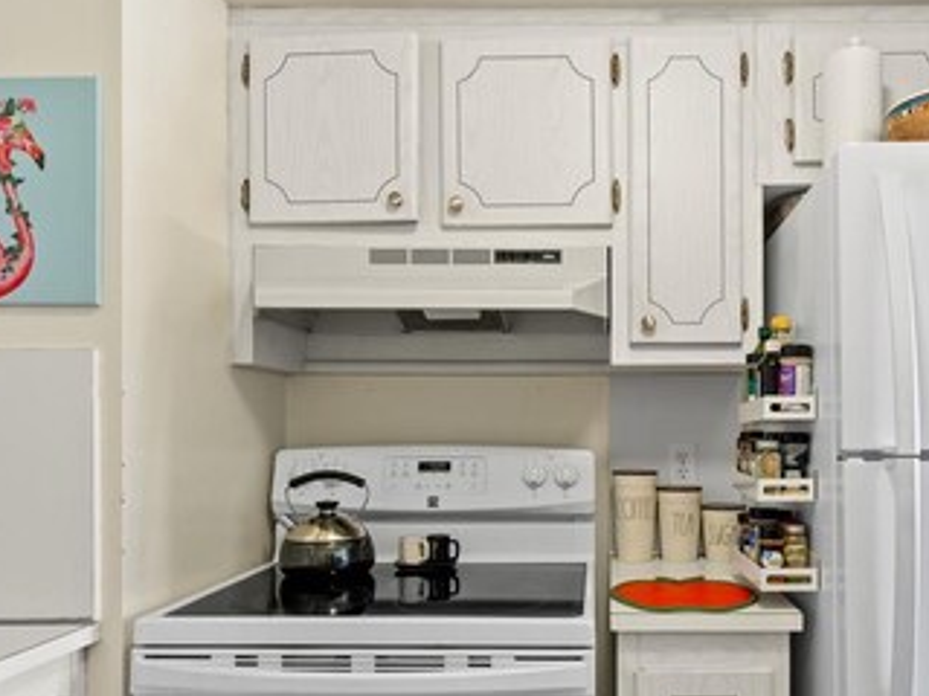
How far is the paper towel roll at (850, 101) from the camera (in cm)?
197.4
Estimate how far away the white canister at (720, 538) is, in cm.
233.0
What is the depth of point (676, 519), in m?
2.354
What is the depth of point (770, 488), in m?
1.859
